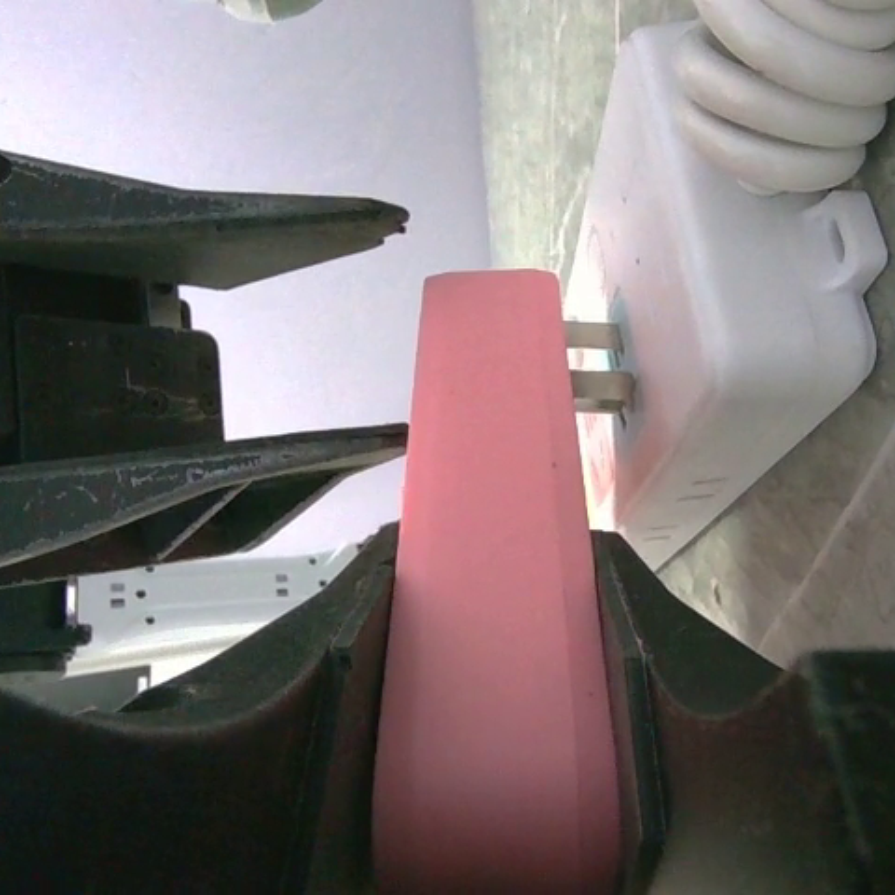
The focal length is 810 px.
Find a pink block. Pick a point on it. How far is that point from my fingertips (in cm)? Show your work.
Where the fingertips would meet: pixel (514, 545), depth ≈ 14.9 cm
Pink block: pixel (495, 784), depth ≈ 9.3 cm
Forward = object depth − fingertip depth = 9.3 − 14.9 = -5.6 cm
Right of the fingertips ≈ 0.0 cm
Down from the fingertips ≈ 2.0 cm
Total distance = √(forward² + right² + down²) = √((-5.6)² + 0.0² + 2.0²) = 5.9 cm
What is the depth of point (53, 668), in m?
0.485
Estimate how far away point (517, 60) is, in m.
0.479
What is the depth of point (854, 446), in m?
0.148
